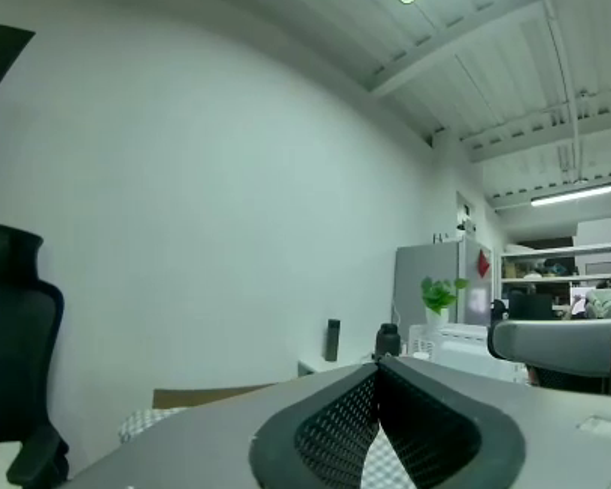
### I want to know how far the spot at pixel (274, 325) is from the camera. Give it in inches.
43.1 in

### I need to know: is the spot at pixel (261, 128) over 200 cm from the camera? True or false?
False

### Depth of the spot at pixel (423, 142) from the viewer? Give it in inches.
76.2 in

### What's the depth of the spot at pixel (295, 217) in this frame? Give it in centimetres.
120.8 cm

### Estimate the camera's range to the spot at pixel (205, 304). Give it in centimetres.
96.3 cm

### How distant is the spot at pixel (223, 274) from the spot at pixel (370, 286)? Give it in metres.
0.894 m

